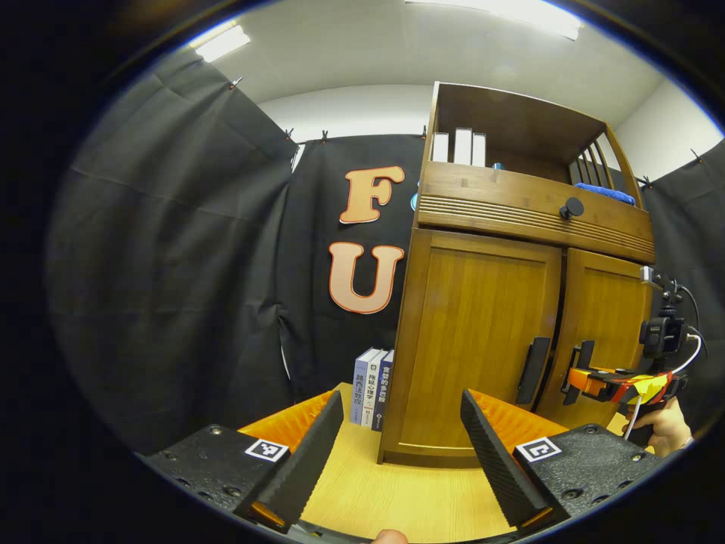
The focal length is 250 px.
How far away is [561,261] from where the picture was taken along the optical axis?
1.033 ft

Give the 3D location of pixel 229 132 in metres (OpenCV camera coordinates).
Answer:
(-0.498, -0.547, 0.621)

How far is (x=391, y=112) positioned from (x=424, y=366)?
1.32m

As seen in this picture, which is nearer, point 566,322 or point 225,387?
point 566,322

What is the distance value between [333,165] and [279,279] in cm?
65.4

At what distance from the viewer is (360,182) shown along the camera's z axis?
1.01 m

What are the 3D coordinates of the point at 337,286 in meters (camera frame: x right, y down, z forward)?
(-0.102, 0.068, 0.989)

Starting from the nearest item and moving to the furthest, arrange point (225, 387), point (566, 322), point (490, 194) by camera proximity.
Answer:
point (566, 322), point (490, 194), point (225, 387)

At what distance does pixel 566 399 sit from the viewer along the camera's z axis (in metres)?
0.21

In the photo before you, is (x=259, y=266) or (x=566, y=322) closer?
(x=566, y=322)

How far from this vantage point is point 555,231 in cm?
31.4

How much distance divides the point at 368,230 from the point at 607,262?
839 mm

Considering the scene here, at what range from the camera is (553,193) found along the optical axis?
12.68 inches

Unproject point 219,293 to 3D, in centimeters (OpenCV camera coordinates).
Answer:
(-49.3, 7.8, 71.9)

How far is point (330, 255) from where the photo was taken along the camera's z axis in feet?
3.33

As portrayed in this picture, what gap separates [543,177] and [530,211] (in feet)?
1.80

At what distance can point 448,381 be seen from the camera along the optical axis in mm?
349

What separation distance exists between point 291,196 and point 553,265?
1.07 metres

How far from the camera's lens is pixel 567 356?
25.2 centimetres

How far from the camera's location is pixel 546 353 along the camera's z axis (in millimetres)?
278

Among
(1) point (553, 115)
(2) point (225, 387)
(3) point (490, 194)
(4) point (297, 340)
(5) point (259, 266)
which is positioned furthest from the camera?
(4) point (297, 340)

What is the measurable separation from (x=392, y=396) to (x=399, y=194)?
0.85 metres

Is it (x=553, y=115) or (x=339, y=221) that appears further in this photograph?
(x=339, y=221)
